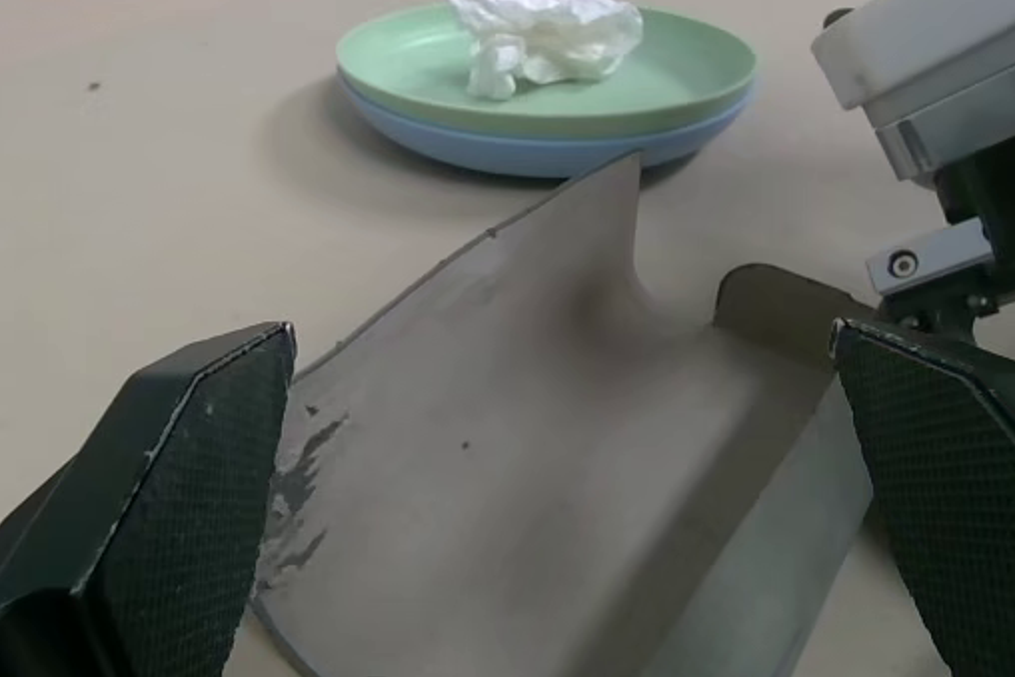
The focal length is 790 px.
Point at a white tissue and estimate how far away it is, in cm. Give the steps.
Location: (564, 32)
Endpoints: (473, 43), (638, 10)
Span in pixels = √((638 − 473)² + (43 − 10)²) = 168 px
Physical span ≈ 8.3 cm
Distance = focal length × physical span ÷ span in pixels = 790 × 8.3 ÷ 168 = 39.0 cm
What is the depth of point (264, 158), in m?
0.349
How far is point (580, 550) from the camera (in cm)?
18.6
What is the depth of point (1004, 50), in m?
0.116
